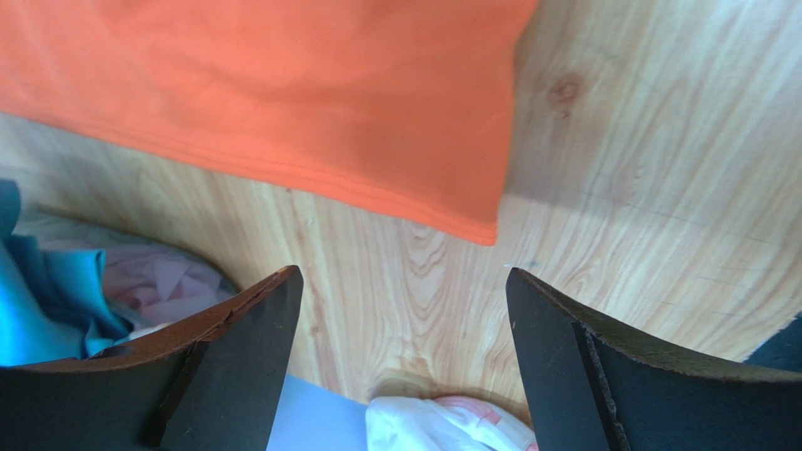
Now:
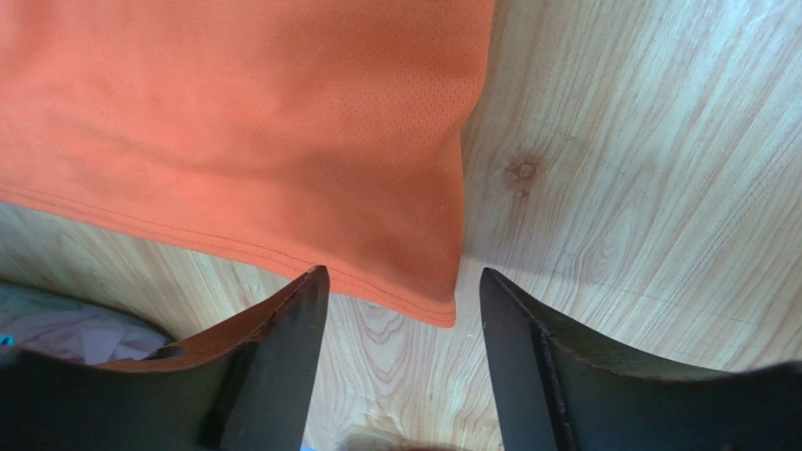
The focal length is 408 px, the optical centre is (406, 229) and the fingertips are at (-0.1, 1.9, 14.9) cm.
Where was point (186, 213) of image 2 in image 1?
[258, 141]
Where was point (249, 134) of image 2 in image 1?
[327, 58]
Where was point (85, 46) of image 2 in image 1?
out of view
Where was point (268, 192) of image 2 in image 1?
[336, 117]
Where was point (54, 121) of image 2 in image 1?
[155, 55]
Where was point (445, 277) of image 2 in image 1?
[490, 196]
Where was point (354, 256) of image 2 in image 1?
[408, 176]
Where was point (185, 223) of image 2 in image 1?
[256, 152]
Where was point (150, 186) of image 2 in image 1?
[229, 116]
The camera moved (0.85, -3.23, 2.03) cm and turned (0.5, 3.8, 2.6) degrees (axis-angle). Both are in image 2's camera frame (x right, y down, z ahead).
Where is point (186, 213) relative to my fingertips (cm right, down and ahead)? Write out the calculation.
Match in image 1: (258, 141)
Lens distortion: small
Corrected for the turn = (258, 141) rotated by (-0.5, -3.8, -2.6) degrees = (223, 150)
Shift in y = 150 − 213 = -63 px
Pixels from centre = 150 − 229 = -79 px
Depth = (focal length × move down − pixels from centre × move ahead) / shift = (408 × (-3.23) − (-79) × 2.03) / (-63) = (-1317.84 − (-160.37)) / (-63) = -1157.47 / (-63) = 18.4 cm
Right of the camera = (x − centre x) × depth / focal length = (186 − 406) × 18.4 / 408 = -9.9 cm
Down from the camera = (y − centre y) × depth / focal length = (213 − 229) × 18.4 / 408 = -0.7 cm
From the fingertips = (right, down, depth) − fingertips = (-9.9, -0.7, 18.4) − (-0.1, 1.9, 14.9) = (-9.8, -2.6, 3.5) cm
Between the fingers? no
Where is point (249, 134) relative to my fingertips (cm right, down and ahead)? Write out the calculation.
Match in image 1: (327, 58)
Lens distortion: small
Corrected for the turn = (327, 58) rotated by (-0.5, -3.8, -2.6) degrees = (291, 64)
Shift in y = 64 − 134 = -70 px
Pixels from centre = 64 − 229 = -165 px
Depth = (focal length × move down − pixels from centre × move ahead) / shift = (408 × (-3.23) − (-165) × 2.03) / (-70) = (-1317.84 − (-334.95)) / (-70) = -982.89 / (-70) = 14.0 cm
Right of the camera = (x − centre x) × depth / focal length = (249 − 406) × 14.0 / 408 = -5.4 cm
Down from the camera = (y − centre y) × depth / focal length = (134 − 229) × 14.0 / 408 = -3.3 cm
From the fingertips = (right, down, depth) − fingertips = (-5.4, -3.3, 14.0) − (-0.1, 1.9, 14.9) = (-5.3, -5.2, -0.9) cm
Between the fingers? no
